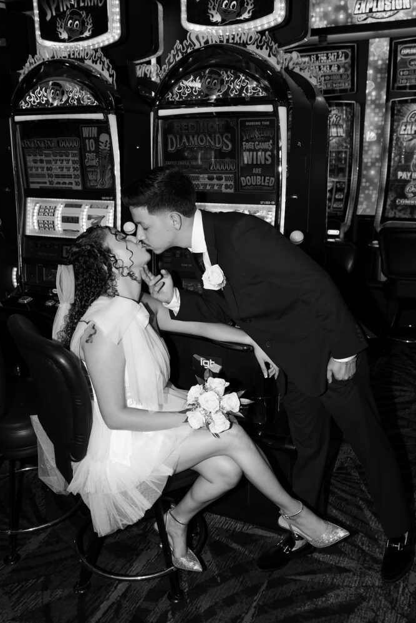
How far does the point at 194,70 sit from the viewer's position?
3.33 m

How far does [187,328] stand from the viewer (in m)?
2.59

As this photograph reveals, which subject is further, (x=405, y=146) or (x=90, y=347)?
(x=405, y=146)

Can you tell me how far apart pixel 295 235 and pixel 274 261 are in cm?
114

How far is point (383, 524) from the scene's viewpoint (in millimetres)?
2399

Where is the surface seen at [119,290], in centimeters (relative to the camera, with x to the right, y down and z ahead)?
(-34, -8, 223)

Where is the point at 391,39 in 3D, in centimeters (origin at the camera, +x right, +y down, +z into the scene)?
(192, -284, 598)

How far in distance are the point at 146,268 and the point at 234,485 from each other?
958 mm

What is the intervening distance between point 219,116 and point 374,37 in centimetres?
376

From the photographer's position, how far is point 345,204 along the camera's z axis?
6.50m

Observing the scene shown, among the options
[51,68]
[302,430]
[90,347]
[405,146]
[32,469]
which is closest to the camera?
[90,347]

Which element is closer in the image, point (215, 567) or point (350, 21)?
point (215, 567)

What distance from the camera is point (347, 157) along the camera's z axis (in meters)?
6.35

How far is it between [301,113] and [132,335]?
180 centimetres

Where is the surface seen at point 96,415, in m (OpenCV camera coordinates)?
(-0.43, 0.40, 2.20)

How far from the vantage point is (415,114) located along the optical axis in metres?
5.81

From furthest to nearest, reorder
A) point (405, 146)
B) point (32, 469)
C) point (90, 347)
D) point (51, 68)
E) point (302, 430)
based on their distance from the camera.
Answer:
point (405, 146)
point (51, 68)
point (32, 469)
point (302, 430)
point (90, 347)

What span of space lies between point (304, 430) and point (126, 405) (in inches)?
31.3

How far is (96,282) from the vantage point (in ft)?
7.19

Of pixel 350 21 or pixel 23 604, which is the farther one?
pixel 350 21

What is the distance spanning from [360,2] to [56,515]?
5678 millimetres

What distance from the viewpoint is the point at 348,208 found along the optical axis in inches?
256

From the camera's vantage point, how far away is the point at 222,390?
2.09 m
